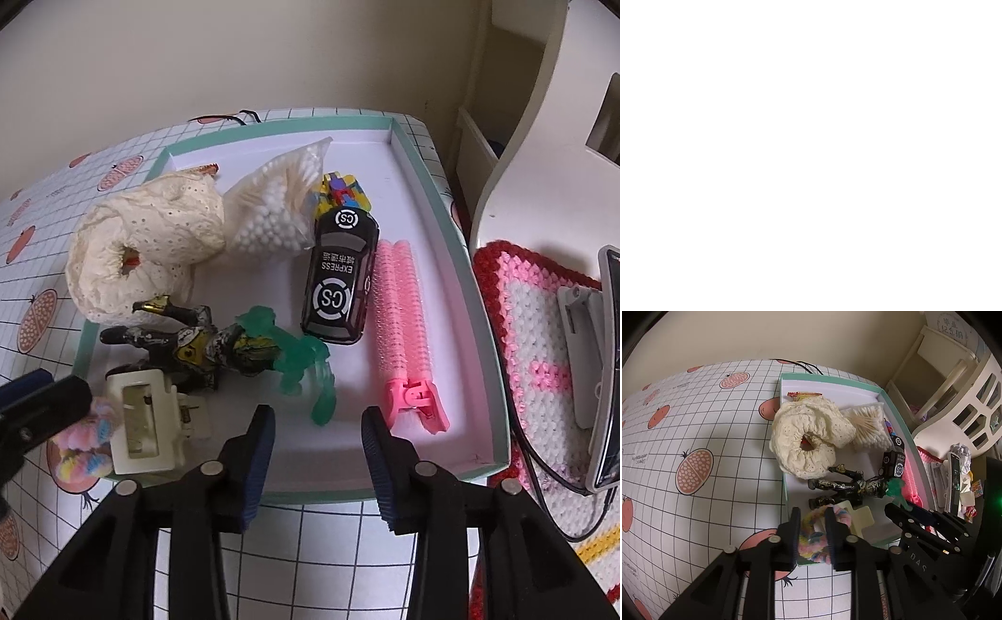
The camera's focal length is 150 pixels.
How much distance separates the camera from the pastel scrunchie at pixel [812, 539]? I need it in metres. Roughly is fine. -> 0.11 meters
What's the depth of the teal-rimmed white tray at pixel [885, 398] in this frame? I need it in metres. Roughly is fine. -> 0.27 meters
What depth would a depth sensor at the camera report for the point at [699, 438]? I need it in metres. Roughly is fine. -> 0.17 meters
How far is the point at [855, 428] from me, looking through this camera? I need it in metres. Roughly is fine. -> 0.17 meters
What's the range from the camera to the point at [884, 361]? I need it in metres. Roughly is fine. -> 0.32 meters
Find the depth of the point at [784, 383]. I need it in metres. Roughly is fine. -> 0.23 meters
